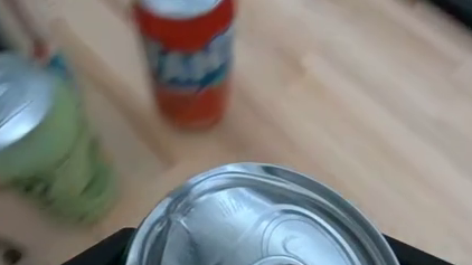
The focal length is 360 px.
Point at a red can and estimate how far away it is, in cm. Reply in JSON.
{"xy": [185, 7], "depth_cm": 20.2}
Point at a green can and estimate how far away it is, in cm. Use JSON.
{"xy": [15, 133], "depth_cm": 17.0}
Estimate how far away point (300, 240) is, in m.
0.07
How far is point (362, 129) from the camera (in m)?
0.31
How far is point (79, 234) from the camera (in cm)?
27.5
